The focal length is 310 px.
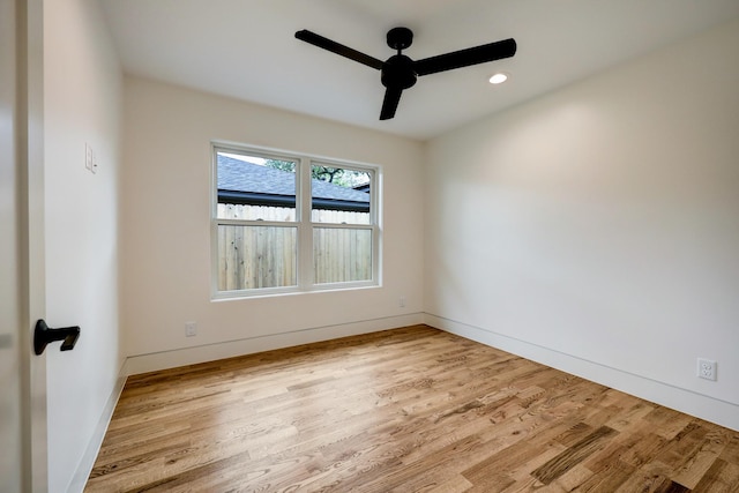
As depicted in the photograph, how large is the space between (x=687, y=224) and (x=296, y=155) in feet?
10.7

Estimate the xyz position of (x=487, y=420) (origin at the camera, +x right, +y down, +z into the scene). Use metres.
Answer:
(0.74, 1.09, 1.93)

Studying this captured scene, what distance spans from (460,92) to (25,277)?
118 inches

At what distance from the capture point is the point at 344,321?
140 inches

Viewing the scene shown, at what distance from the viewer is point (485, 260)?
3350mm

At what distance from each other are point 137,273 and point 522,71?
348cm

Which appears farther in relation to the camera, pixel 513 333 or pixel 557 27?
pixel 513 333

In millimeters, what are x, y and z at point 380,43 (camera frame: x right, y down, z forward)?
(75, -1395, 2127)

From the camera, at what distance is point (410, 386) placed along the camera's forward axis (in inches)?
94.0

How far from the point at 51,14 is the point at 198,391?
87.9 inches

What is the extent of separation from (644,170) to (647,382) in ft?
4.99

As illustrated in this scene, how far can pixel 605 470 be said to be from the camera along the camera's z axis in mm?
1533

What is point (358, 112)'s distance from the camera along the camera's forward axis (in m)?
3.20

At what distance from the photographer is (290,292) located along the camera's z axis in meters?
3.31

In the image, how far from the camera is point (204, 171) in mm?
2801

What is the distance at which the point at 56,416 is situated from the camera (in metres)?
1.16

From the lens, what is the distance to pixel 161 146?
2.63 metres

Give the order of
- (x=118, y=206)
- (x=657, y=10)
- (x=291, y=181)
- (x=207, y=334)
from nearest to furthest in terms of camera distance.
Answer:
(x=657, y=10), (x=118, y=206), (x=207, y=334), (x=291, y=181)

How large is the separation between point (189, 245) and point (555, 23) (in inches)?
125

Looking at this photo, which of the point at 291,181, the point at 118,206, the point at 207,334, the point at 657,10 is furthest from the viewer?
the point at 291,181

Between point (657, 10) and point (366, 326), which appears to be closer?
point (657, 10)

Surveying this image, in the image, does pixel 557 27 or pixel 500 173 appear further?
pixel 500 173

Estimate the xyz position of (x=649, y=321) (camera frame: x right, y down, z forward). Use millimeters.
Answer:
(1991, 534, 2203)
